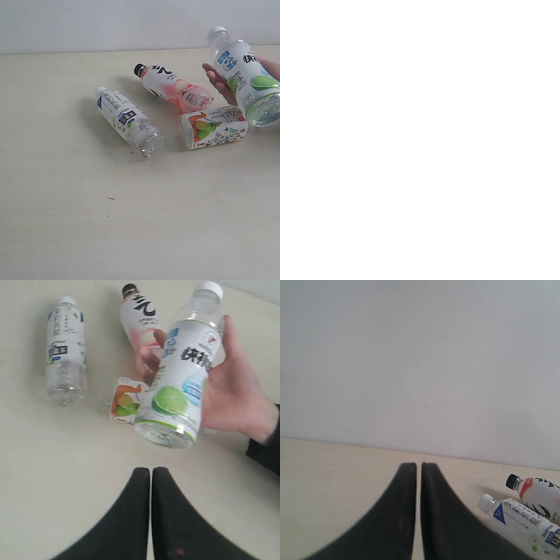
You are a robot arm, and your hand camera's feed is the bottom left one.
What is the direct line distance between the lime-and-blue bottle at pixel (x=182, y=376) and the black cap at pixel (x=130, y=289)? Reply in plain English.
The distance separating the lime-and-blue bottle at pixel (x=182, y=376) and the black cap at pixel (x=130, y=289) is roughly 0.342m.
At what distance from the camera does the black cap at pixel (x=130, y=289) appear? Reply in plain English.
The distance from the camera to the black cap at pixel (x=130, y=289) comes out to 0.532m.
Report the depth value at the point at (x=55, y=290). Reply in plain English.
Seen from the camera, the point at (x=55, y=290) lies at a depth of 0.586m.
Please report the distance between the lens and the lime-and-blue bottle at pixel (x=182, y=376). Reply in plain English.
The distance between the lens and the lime-and-blue bottle at pixel (x=182, y=376) is 0.263m.
